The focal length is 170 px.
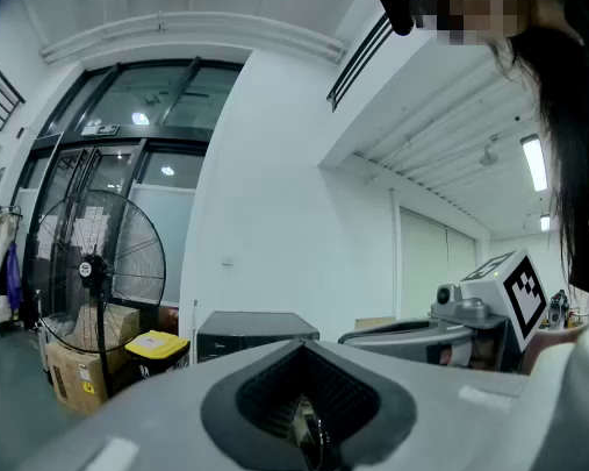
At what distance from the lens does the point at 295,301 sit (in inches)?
59.32

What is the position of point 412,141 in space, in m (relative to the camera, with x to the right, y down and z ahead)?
(1.243, -1.036, 1.563)

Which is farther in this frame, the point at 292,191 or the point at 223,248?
the point at 292,191

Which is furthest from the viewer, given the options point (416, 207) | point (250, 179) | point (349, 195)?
point (416, 207)

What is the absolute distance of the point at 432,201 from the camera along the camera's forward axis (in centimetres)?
240.3

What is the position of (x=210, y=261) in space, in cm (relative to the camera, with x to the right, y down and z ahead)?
(-70.2, 20.5, 138.5)

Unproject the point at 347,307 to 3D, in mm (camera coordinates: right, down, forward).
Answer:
(547, 732, 1648)

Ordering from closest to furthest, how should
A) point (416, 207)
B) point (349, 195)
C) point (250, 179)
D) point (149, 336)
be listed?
point (149, 336) < point (250, 179) < point (349, 195) < point (416, 207)

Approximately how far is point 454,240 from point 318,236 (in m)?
3.23

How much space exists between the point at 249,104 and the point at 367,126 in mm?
1401

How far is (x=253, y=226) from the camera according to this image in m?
1.55

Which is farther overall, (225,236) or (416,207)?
(416,207)

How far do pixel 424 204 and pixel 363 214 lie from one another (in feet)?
4.58

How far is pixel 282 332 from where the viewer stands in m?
0.76

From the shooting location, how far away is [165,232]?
160.4 centimetres

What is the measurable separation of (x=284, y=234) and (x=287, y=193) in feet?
1.36

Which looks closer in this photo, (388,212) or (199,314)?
(199,314)

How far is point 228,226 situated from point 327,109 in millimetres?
2078

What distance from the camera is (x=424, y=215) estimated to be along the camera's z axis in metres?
2.56

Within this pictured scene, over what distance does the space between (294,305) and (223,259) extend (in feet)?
2.43

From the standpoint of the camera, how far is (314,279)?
1.60m

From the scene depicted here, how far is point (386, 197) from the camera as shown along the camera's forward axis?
7.090 feet

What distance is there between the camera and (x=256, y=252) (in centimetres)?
150.7
